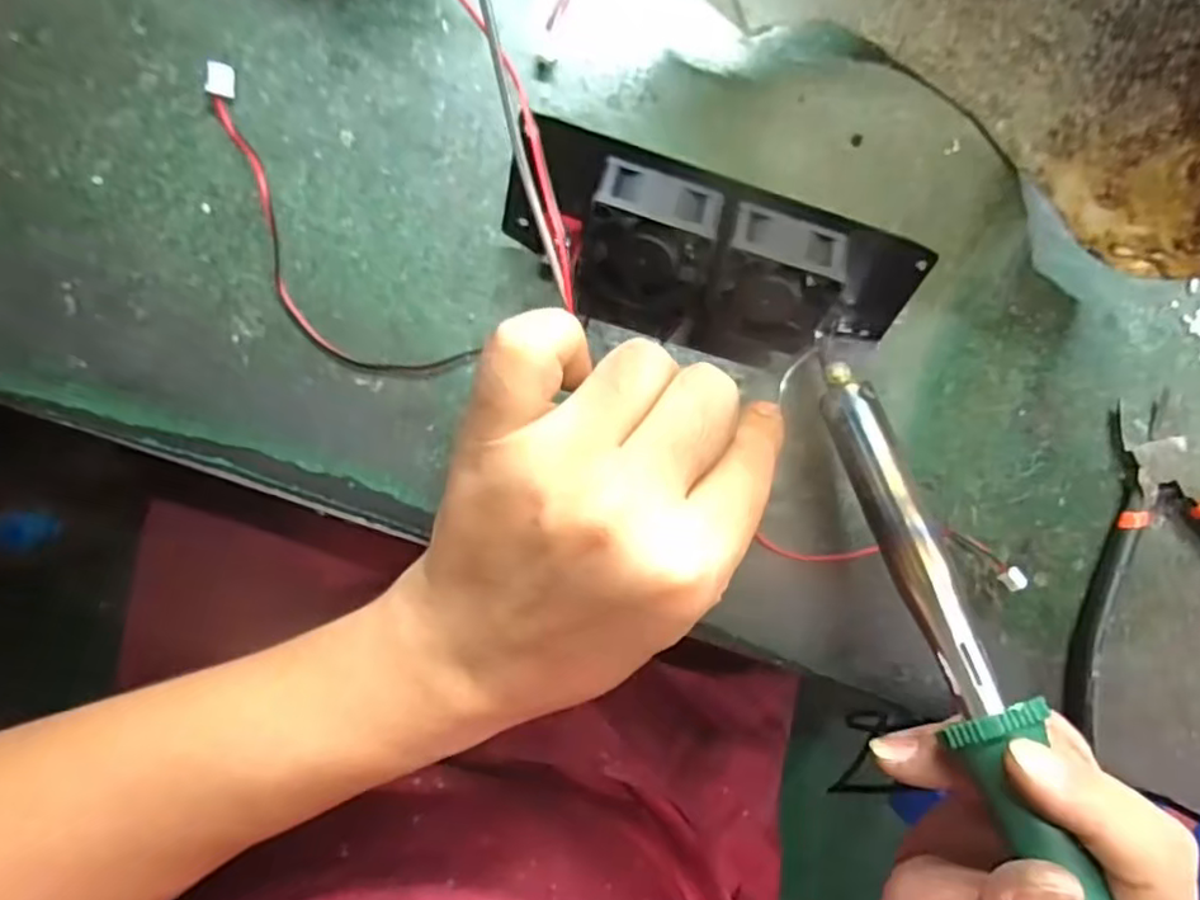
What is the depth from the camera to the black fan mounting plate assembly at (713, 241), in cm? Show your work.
Edge pixels: (537, 122), (936, 258)
Real span across the line of sight ≈ 14.6 cm
Span in the image = sqrt((936 - 537)^2 + (258 - 122)^2) = 422 px
Focal length ≈ 730 px
Depth = focal length * real span / span in the image = 730 * 14.6 / 422 = 25.3 cm
